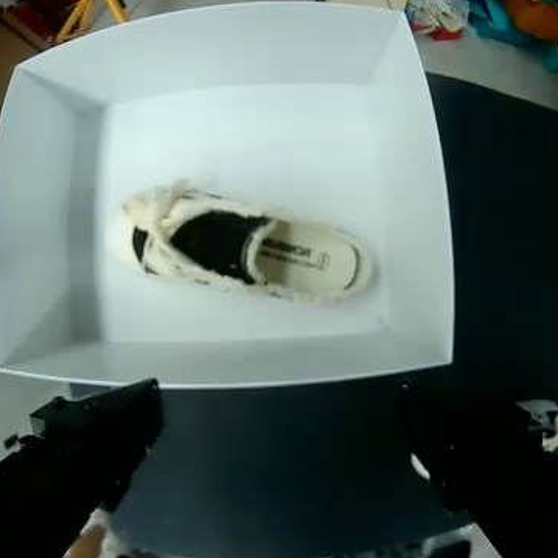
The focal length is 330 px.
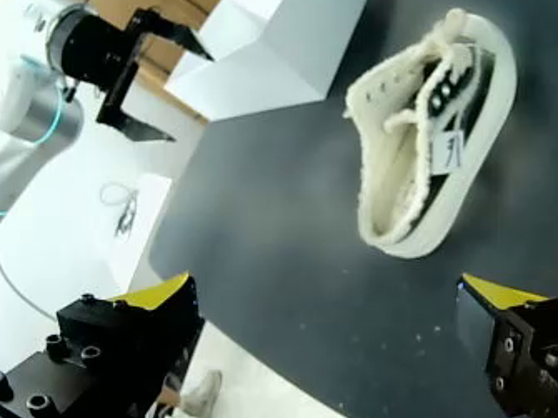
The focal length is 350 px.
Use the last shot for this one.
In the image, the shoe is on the right.
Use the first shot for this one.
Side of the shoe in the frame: left.
